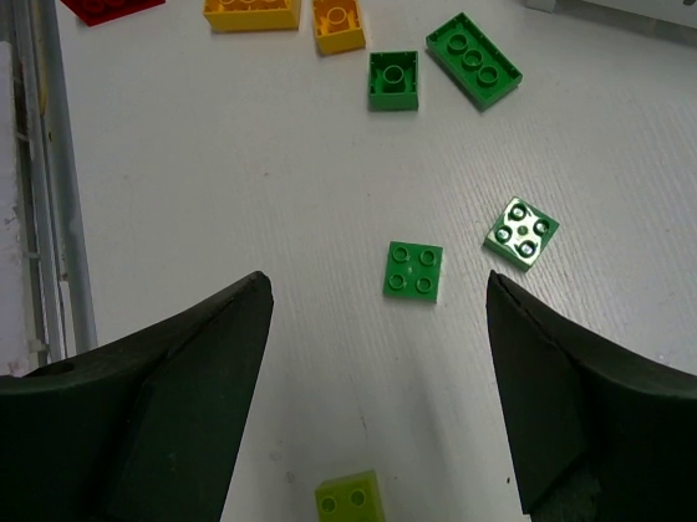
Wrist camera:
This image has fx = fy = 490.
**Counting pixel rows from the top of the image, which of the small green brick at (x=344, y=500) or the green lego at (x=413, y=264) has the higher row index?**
The small green brick.

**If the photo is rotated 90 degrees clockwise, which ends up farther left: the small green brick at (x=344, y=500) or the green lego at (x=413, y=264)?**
The small green brick.

